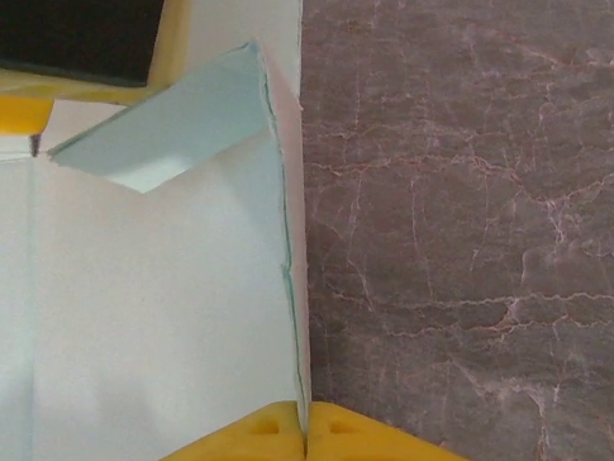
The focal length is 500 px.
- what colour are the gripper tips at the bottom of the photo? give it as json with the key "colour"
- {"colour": "yellow"}
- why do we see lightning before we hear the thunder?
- light travels much faster than sound, so the flash reaches us first.
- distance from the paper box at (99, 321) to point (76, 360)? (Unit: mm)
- About 14 mm
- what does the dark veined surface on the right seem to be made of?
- it looks like marble or some other stone, or a printed imitation of it.
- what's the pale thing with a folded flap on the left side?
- it looks like an open box or folded piece of card with its flap sticking up.
